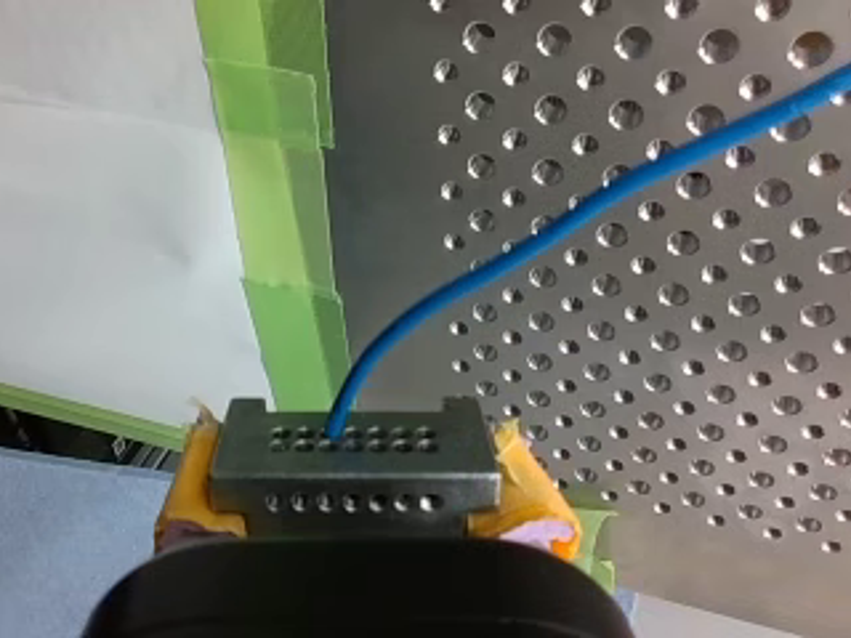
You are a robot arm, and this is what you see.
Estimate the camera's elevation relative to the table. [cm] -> 21.1 centimetres.
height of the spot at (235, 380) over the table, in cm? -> 0.0 centimetres.
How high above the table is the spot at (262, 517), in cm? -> 16.2 centimetres.
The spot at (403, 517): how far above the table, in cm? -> 15.5 centimetres.
